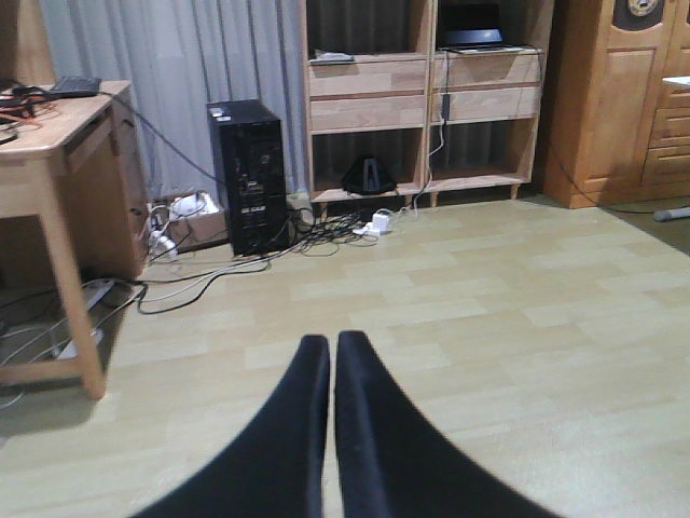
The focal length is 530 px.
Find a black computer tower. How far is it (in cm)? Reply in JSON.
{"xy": [250, 174], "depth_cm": 218.9}
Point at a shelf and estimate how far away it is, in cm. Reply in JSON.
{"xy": [421, 97], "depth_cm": 252.3}
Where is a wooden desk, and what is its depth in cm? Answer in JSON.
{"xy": [54, 141], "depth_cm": 130.7}
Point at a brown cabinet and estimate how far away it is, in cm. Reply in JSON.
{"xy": [615, 97], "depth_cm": 251.6}
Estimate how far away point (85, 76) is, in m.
2.598
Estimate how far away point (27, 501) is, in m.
1.211
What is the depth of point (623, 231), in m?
2.449
